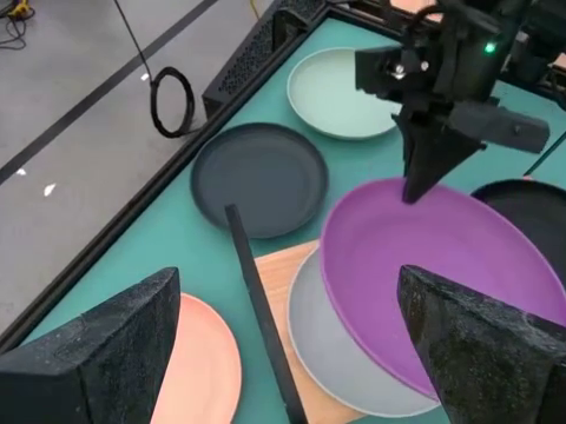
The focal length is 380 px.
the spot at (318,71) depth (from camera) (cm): 66.0
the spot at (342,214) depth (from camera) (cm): 32.4
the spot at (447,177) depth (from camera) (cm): 56.9
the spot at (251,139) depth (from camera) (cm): 58.8
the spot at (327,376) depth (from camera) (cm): 38.8
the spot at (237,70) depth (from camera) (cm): 108.8
